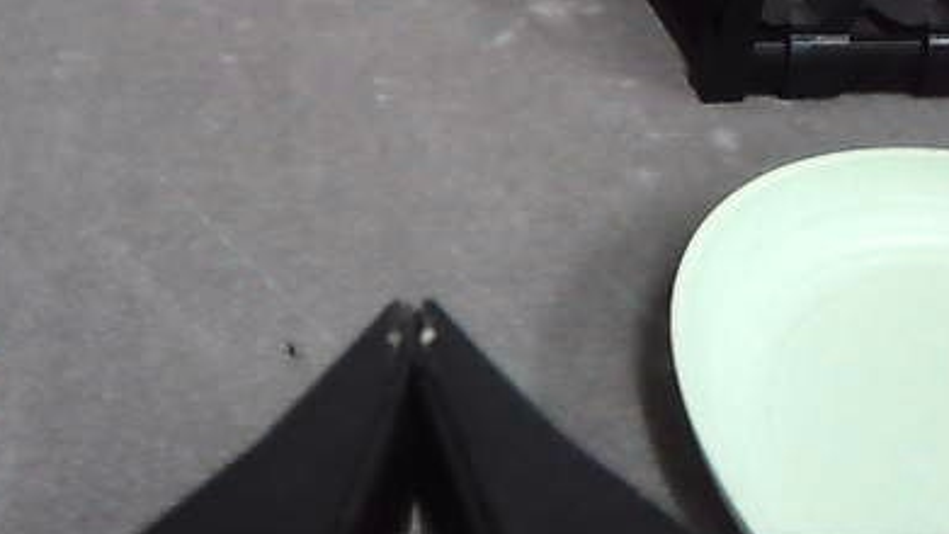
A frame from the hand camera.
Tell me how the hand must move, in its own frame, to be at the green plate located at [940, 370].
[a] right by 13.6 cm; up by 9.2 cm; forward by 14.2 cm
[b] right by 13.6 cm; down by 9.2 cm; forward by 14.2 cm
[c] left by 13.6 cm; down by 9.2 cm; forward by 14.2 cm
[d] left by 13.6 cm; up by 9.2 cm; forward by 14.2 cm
[b] right by 13.6 cm; down by 9.2 cm; forward by 14.2 cm
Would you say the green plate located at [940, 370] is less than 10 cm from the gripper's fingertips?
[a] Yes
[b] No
[b] No
